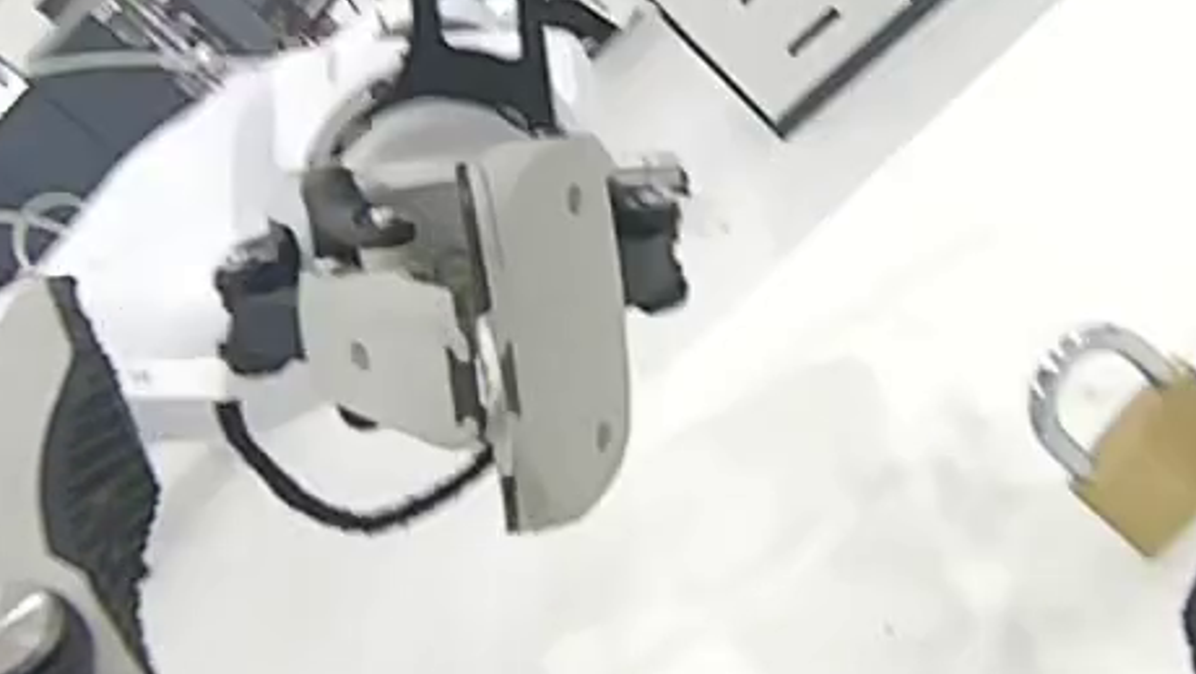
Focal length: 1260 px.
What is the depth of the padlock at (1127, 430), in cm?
31.3
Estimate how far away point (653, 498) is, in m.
0.533
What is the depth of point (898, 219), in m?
0.519
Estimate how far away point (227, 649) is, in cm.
299.0
